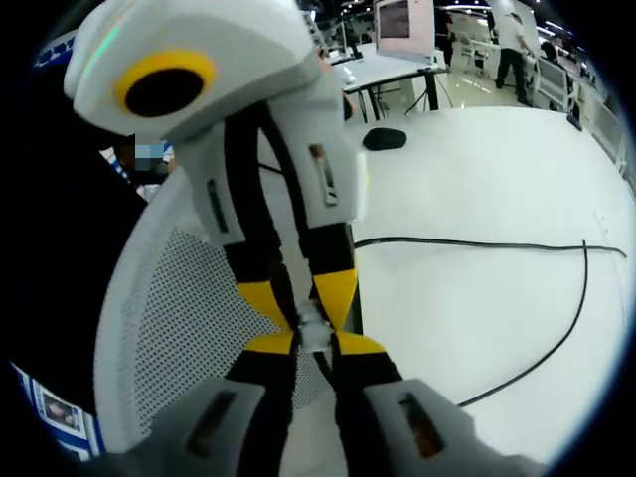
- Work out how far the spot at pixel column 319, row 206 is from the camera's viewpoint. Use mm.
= 82
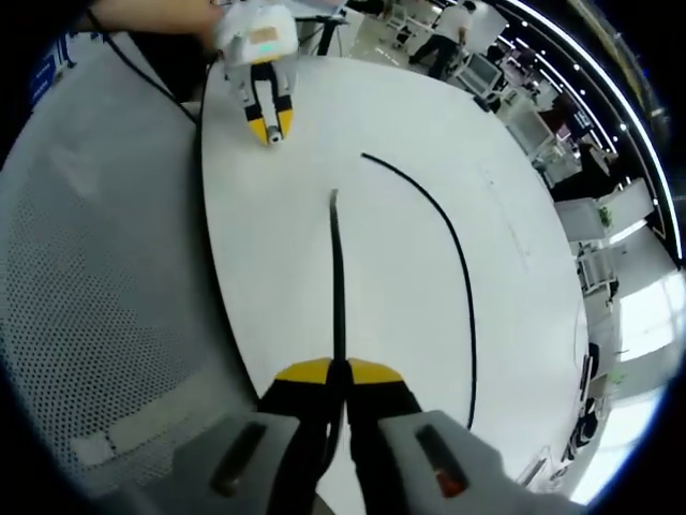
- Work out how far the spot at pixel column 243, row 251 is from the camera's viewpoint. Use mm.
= 238
